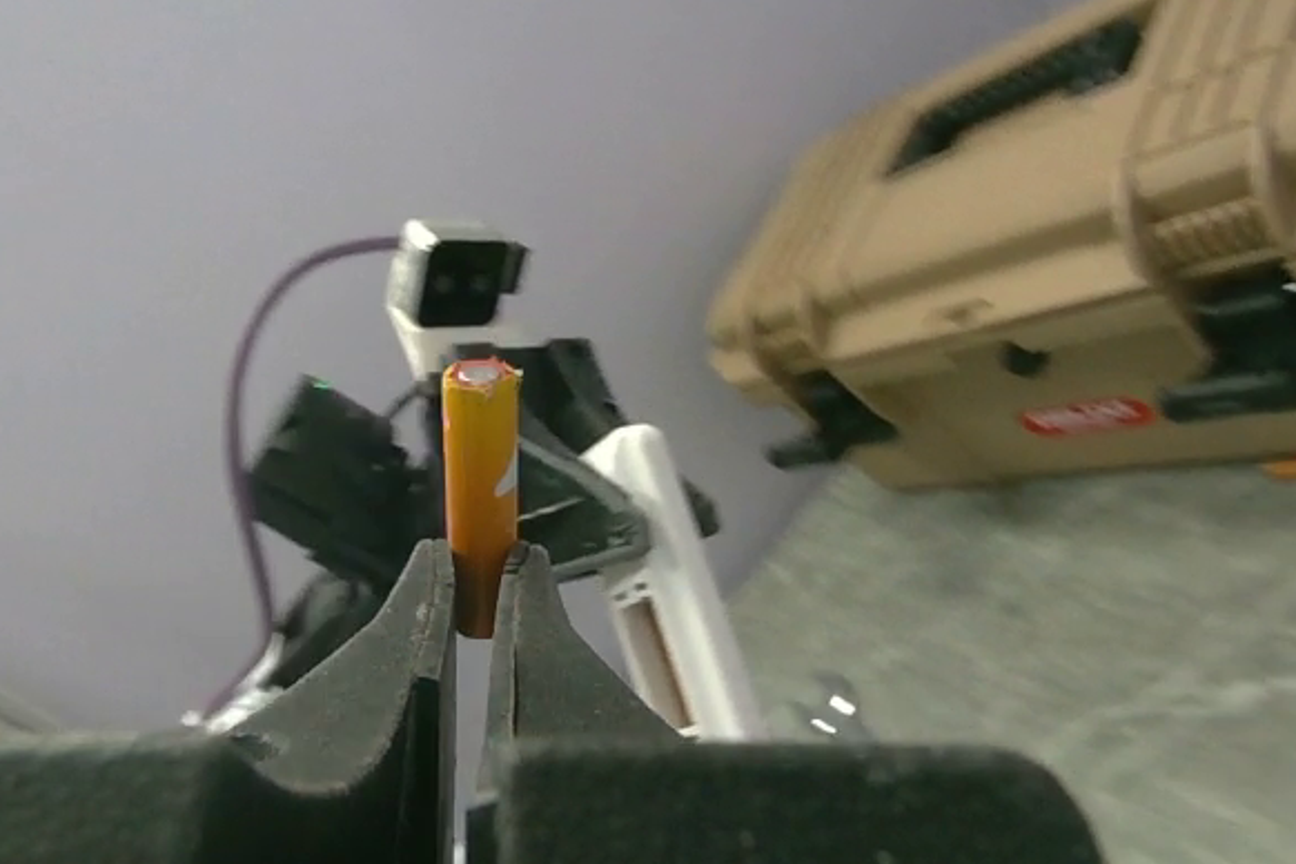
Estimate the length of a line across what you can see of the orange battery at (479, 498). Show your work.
Actual size ≈ 1.0 cm
Opposite edges: (446, 498), (517, 498)
Apparent size = 517 − 446 = 71 px
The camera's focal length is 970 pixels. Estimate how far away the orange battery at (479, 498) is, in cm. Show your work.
Depth = focal length × actual size ÷ apparent size = 970 × 1.0 ÷ 71 = 13.7 cm
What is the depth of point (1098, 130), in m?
0.473
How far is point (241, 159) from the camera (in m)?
0.696
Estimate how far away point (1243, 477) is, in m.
0.534
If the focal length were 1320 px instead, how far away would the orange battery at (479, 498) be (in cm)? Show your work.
Depth = focal length × actual size ÷ apparent size = 1320 × 1.0 ÷ 71 = 18.6 cm
